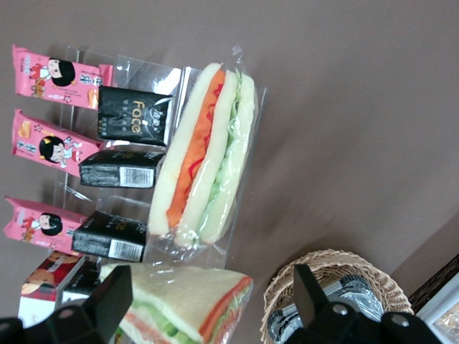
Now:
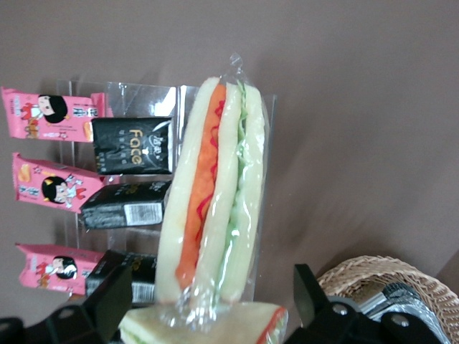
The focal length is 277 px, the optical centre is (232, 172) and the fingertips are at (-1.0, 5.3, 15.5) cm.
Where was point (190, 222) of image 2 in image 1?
[182, 177]
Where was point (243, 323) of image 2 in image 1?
[213, 282]
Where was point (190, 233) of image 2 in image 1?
[181, 186]
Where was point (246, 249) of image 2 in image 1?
[226, 202]
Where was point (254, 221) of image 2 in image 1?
[235, 184]
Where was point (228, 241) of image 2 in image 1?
[212, 196]
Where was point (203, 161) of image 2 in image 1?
[198, 131]
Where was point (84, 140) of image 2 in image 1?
[87, 107]
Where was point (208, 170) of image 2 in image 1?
[202, 139]
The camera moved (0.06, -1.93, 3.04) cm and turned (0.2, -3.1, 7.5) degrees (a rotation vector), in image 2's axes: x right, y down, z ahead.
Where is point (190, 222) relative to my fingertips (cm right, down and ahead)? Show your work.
Match in image 1: (182, 177)
Lens distortion: small
With the camera's turn undone = (182, 177) rotated by (-0.2, 3.1, -7.5) degrees = (198, 183)
Shift in y = 183 - 222 = -39 px
Pixels from centre = 183 - 172 = 11 px
Depth = (focal length * move down - pixels from centre * move ahead) / shift = (277 * (-1.93) - 11 * 3.04) / (-39) = (-534.61 - 33.44) / (-39) = -568.05 / (-39) = 14.6 cm
Right of the camera = (x - centre x) * depth / focal length = (190 - 232) * 14.6 / 277 = -2.2 cm
Down from the camera = (y - centre y) * depth / focal length = (222 - 172) * 14.6 / 277 = 2.6 cm
From the fingertips = (right, down, depth) - fingertips = (-2.2, 2.6, 14.6) - (-1.0, 5.3, 15.5) = (-1.2, -2.7, -0.9) cm
If I closed now, would that point be between the fingertips? no
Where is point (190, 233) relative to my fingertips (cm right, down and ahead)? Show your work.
Match in image 1: (181, 186)
Lens distortion: small
With the camera's turn undone = (181, 186) rotated by (-0.2, 3.1, -7.5) degrees = (199, 192)
Shift in y = 192 - 233 = -41 px
Pixels from centre = 192 - 172 = 20 px
Depth = (focal length * move down - pixels from centre * move ahead) / shift = (277 * (-1.93) - 20 * 3.04) / (-41) = (-534.61 - 60.8) / (-41) = -595.41 / (-41) = 14.5 cm
Right of the camera = (x - centre x) * depth / focal length = (190 - 232) * 14.5 / 277 = -2.2 cm
Down from the camera = (y - centre y) * depth / focal length = (233 - 172) * 14.5 / 277 = 3.2 cm
From the fingertips = (right, down, depth) - fingertips = (-2.2, 3.2, 14.5) - (-1.0, 5.3, 15.5) = (-1.2, -2.1, -1.0) cm
If I closed now, would that point be between the fingertips? no
